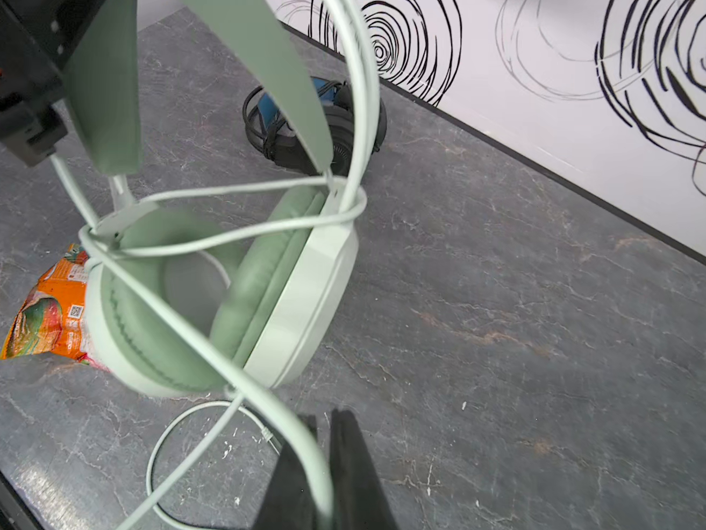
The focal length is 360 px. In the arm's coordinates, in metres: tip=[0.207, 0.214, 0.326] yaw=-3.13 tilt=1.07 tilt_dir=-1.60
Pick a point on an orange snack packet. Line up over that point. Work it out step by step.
Orange snack packet: pixel (48, 322)
Going straight down, the gripper lands at: (294, 473)
Gap right in the image ≈ -0.252 m
Gap up in the image ≈ 0.119 m
Image right, in the arm's axes = (cos(yaw), sin(yaw)) = (cos(-3.13), sin(-3.13)) = (-1.000, -0.012)
Image up, in the arm's axes = (-sin(yaw), cos(yaw)) = (0.012, -1.000)
Move = gap right * image right + gap up * image up = -0.252 * (-1.000, -0.012) + 0.119 * (0.012, -1.000) = (0.253, -0.116) m
New position = tip + move = (0.207, 0.214) + (0.253, -0.116) = (0.460, 0.098) m
Length of the move = sqrt(0.253^2 + (-0.116)^2) = 0.278 m
Lined up to begin with (within 0.02 m)? 0.278 >= 0.02, so no
